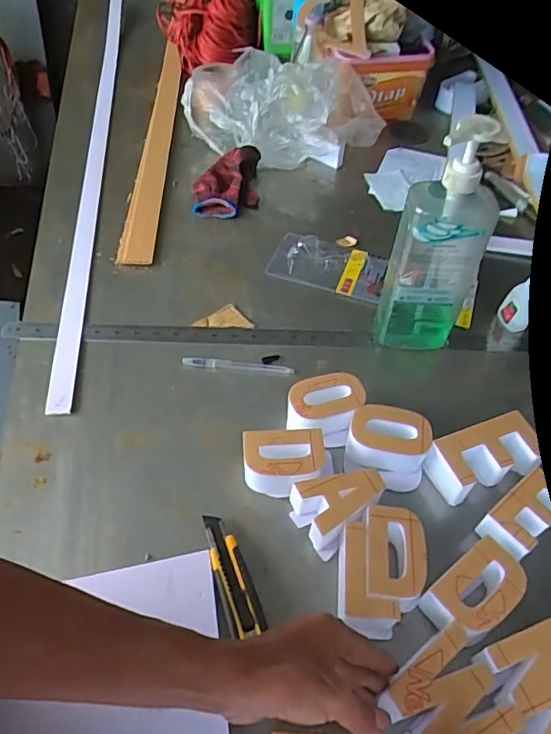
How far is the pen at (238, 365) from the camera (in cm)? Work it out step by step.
Opposite edges: (181, 361), (294, 371)
Physical span across the line of sight ≈ 14.1 cm
Apparent span = sqrt((294 - 181)^2 + (371 - 361)^2) = 113 px
Focal length ≈ 540 px
Depth = focal length * physical span / apparent span = 540 * 14.1 / 113 = 67.4 cm
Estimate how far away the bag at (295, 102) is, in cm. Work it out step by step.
Opposite edges: (181, 98), (384, 124)
Physical span across the line of sight ≈ 36.3 cm
Apparent span = sqrt((384 - 181)^2 + (124 - 98)^2) = 205 px
Depth = focal length * physical span / apparent span = 540 * 36.3 / 205 = 95.6 cm
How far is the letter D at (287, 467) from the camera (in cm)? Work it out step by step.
Opposite edges: (242, 463), (331, 463)
Physical span across the line of sight ≈ 9.3 cm
Apparent span = 331 - 242 = 89 px
Depth = focal length * physical span / apparent span = 540 * 9.3 / 89 = 56.4 cm
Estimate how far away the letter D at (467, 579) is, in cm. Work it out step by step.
Opposite edges: (437, 630), (512, 556)
Physical span across the line of sight ≈ 9.5 cm
Apparent span = sqrt((512 - 437)^2 + (630 - 556)^2) = 105 px
Depth = focal length * physical span / apparent span = 540 * 9.5 / 105 = 48.9 cm
